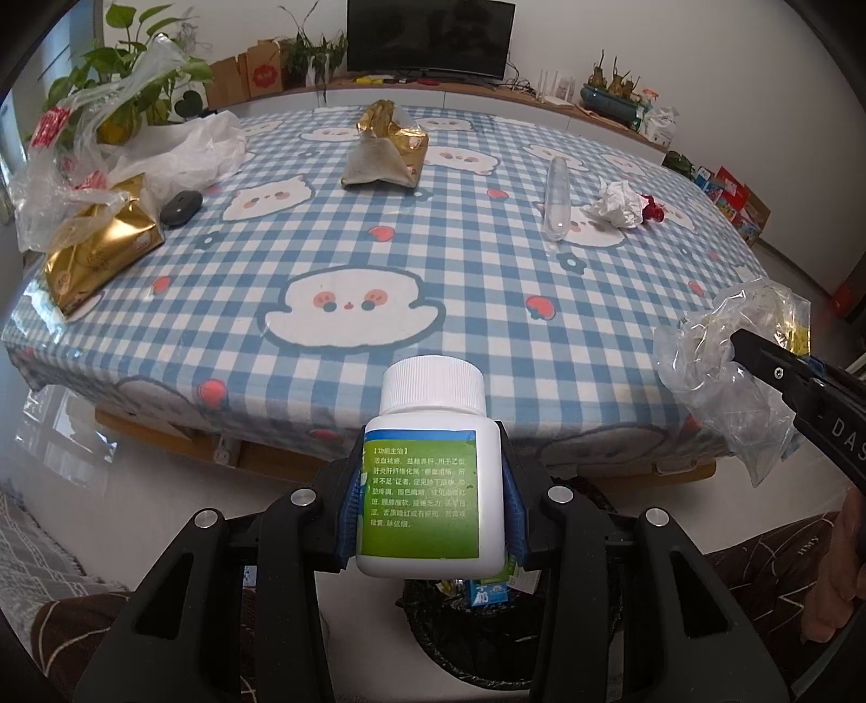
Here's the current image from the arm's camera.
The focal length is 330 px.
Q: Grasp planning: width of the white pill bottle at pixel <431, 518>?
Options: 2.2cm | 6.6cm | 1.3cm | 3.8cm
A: 3.8cm
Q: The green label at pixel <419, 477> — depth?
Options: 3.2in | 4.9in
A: 3.2in
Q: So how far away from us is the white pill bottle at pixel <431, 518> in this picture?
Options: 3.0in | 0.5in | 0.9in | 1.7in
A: 3.0in
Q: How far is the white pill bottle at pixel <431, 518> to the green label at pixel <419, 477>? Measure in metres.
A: 0.011m
